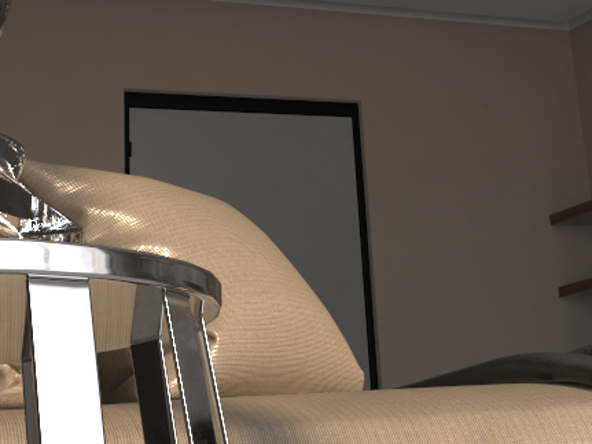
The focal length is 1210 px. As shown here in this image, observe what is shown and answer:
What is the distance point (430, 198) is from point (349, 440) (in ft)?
12.8

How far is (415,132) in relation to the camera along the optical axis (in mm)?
5253

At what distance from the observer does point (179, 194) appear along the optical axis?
183 cm

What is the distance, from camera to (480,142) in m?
5.34

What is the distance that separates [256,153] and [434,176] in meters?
0.78

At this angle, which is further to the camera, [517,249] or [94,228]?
[517,249]

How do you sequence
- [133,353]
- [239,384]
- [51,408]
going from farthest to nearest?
1. [239,384]
2. [133,353]
3. [51,408]

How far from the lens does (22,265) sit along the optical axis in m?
0.59

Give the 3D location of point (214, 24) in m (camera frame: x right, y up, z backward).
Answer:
(-0.34, 0.82, -5.08)

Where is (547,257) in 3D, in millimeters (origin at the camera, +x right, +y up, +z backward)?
(1110, -164, -5313)

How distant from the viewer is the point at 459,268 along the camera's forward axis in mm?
5172

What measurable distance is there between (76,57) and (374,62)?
125cm

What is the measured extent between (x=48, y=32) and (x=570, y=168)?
7.69 feet

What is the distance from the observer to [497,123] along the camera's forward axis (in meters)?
5.39

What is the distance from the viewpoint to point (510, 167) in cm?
536

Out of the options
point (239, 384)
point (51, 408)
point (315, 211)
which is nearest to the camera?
point (51, 408)

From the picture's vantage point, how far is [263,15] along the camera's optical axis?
5.16m

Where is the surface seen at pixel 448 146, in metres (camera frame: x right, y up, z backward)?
(0.67, 0.33, -5.29)

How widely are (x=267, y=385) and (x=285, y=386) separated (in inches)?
1.9

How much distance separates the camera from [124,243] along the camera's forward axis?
171 centimetres

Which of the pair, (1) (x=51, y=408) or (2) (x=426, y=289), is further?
(2) (x=426, y=289)
